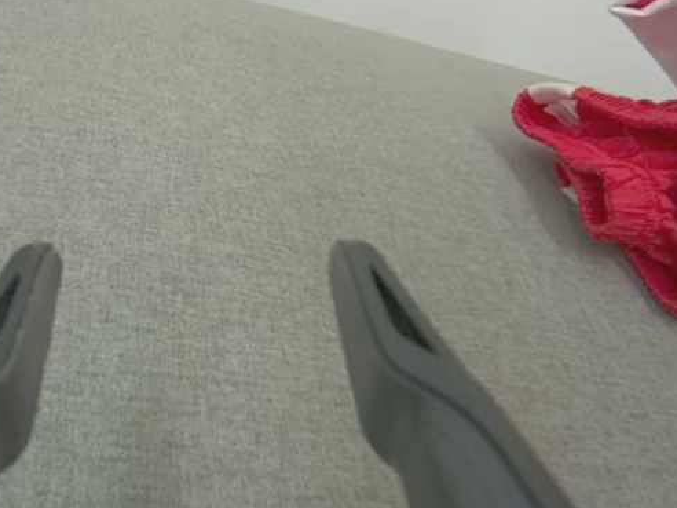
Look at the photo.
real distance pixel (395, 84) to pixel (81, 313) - 8 in
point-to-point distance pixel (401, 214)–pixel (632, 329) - 3 in
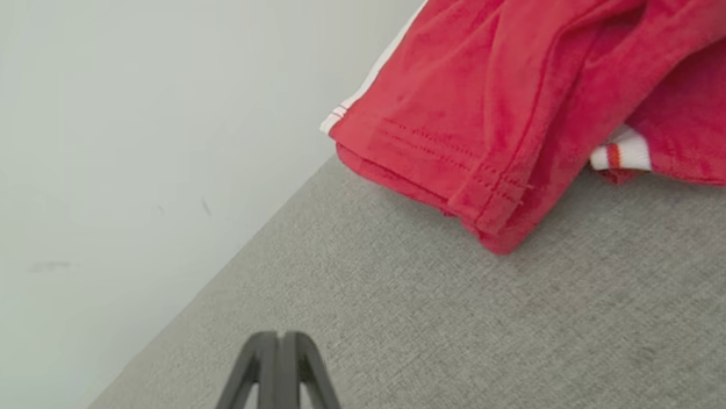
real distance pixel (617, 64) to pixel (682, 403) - 4 in
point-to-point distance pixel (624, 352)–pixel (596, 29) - 4 in
